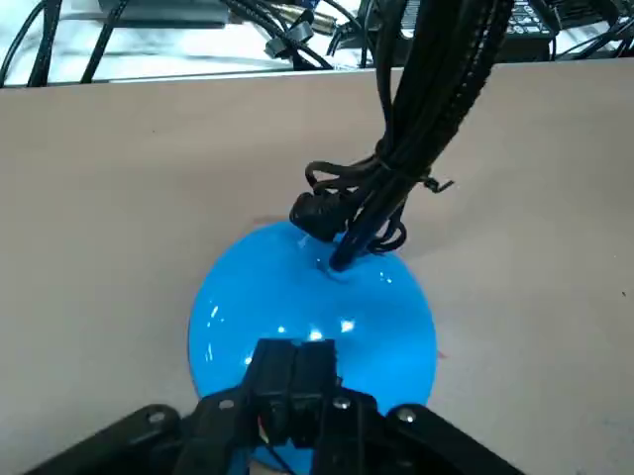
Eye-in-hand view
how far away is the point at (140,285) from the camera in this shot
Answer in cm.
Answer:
Looks like 20.9 cm.
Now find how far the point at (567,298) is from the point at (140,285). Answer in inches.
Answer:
Around 11.2 in, point to point.
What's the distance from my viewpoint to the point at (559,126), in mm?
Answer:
I'd say 361 mm.
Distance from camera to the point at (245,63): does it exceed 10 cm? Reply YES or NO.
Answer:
YES.
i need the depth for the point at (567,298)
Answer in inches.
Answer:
It's roughly 10.8 in from the lens.
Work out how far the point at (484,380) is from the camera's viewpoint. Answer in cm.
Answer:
Around 23.3 cm.
